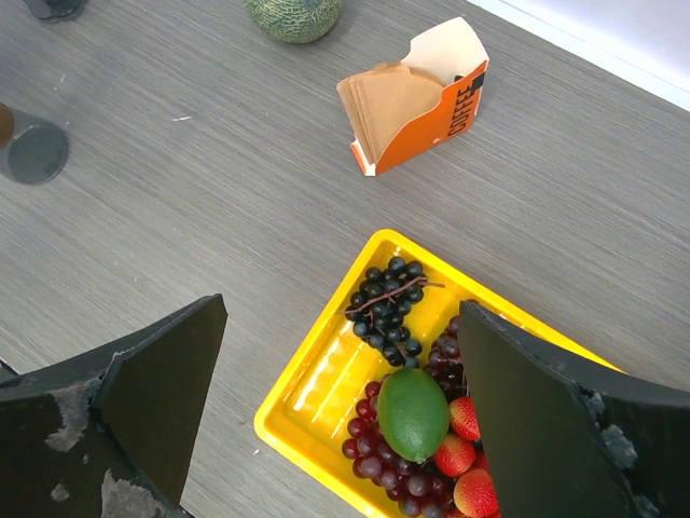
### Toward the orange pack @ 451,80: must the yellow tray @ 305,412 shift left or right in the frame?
right

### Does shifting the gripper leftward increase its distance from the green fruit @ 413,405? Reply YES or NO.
YES

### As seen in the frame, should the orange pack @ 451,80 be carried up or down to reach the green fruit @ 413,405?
down

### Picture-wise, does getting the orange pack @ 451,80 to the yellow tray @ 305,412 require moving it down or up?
down

